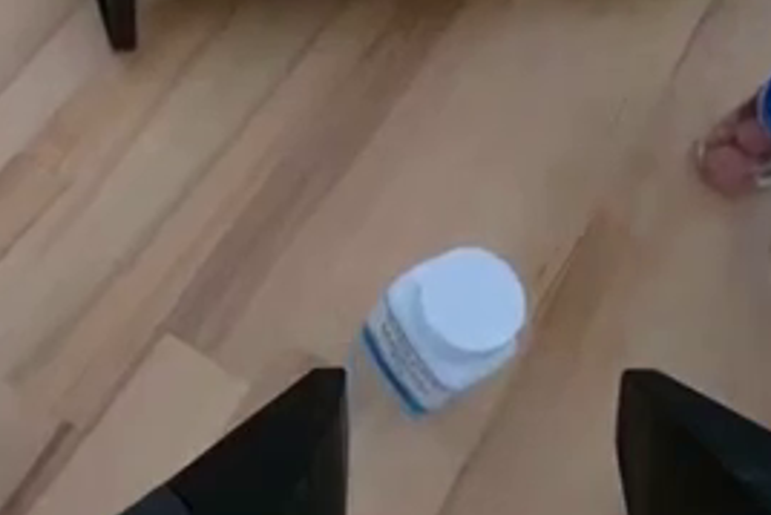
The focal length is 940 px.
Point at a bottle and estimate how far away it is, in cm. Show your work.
Position in the image: (441, 332)
Edge pixels: (400, 280), (470, 385)
Size in pixels = sqrt((470 - 400)**2 + (385 - 280)**2) = 126 px
Physical size ~ 4.6 cm
Depth = focal length * physical size / size in pixels = 940 * 4.6 / 126 = 34.3 cm
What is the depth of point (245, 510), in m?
0.07
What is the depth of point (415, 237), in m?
0.42
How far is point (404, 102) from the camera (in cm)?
44.8
